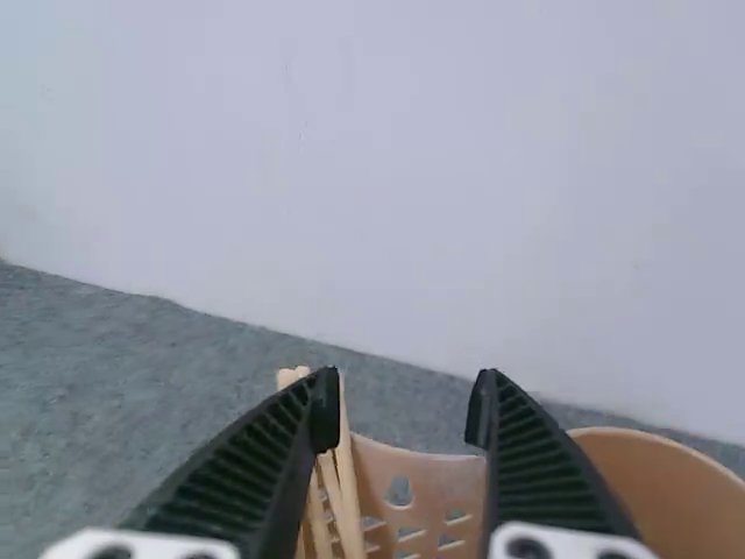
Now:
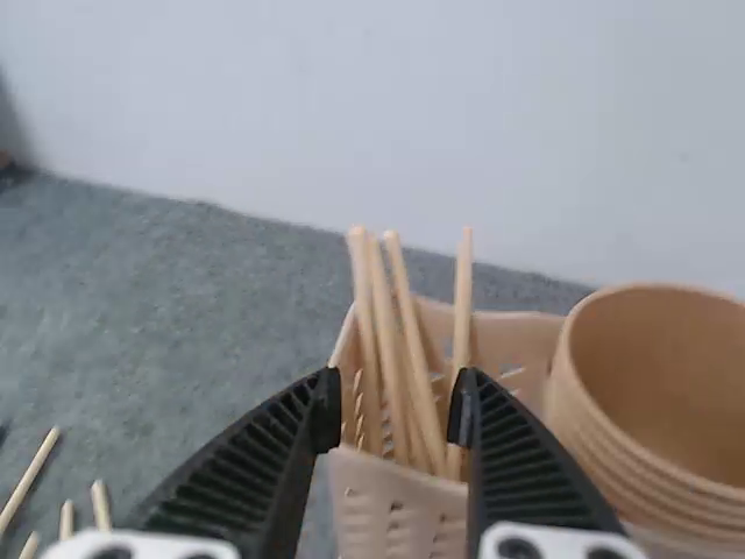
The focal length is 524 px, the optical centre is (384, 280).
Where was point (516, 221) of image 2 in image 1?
[478, 331]
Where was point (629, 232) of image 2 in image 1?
[590, 347]
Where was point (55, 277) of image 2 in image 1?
out of view
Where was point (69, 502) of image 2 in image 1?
out of view
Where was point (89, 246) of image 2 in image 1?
[26, 342]
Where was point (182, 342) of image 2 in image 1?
[112, 459]
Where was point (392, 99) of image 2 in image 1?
[355, 207]
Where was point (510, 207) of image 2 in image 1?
[472, 317]
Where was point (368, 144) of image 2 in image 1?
[330, 249]
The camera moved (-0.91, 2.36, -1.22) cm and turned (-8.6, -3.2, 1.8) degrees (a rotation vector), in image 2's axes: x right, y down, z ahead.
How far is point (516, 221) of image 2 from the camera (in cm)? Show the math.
Match in image 1: (478, 331)
Lens distortion: small
With the camera's turn undone = (478, 331) rotated by (8.6, 3.2, -1.8) degrees = (509, 249)
Disparity in y = 249 - 221 = 28 px
Pixels from centre = 249 - 280 = -31 px
Depth = (focal length * move down - pixels from centre * move ahead) / disparity = (524 * 2.36 - (-31) * (-1.22)) / 28 = (1236.64 - 37.82) / 28 = 1198.82 / 28 = 42.8 cm
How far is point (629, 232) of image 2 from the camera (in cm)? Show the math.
Match in image 1: (590, 347)
Lens distortion: small
With the camera's turn undone = (590, 347) rotated by (8.6, 3.2, -1.8) degrees = (624, 262)
Disparity in y = 262 - 232 = 30 px
Pixels from centre = 262 - 280 = -18 px
Depth = (focal length * move down - pixels from centre * move ahead) / disparity = (524 * 2.36 - (-18) * (-1.22)) / 30 = (1236.64 - 21.96) / 30 = 1214.68 / 30 = 40.5 cm
